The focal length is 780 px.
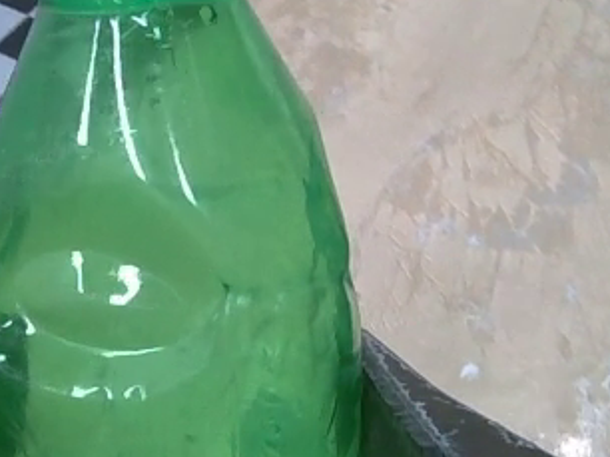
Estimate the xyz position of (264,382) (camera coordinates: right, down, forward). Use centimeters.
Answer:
(-0.5, 1.8, 9.4)

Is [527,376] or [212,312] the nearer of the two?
[212,312]

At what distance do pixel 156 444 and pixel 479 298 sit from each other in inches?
13.07

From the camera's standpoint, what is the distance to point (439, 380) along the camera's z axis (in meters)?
0.381

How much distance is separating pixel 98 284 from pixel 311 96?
41.2 cm

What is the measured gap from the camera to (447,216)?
0.436 meters

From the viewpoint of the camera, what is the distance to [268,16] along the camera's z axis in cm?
53.2

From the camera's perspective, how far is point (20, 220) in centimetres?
8.7

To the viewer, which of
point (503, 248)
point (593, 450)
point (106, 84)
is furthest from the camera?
point (503, 248)

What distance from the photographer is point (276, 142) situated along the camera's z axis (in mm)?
93

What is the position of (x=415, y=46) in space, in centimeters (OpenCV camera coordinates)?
(7.1, -11.8, 51.5)

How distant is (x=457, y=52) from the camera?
51.3 cm

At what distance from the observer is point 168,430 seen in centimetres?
9.1

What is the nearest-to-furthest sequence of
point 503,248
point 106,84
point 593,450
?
point 106,84 → point 593,450 → point 503,248

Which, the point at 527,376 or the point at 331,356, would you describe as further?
the point at 527,376

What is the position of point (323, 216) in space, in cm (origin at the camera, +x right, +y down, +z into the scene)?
(0.2, -0.2, 10.0)

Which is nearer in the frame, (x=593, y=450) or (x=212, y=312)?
(x=212, y=312)

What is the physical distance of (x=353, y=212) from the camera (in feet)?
1.433

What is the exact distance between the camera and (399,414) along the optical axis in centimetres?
10.1

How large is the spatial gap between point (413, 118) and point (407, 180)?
0.049 m

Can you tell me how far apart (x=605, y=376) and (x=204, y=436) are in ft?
1.088

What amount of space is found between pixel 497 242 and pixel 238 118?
0.355 metres
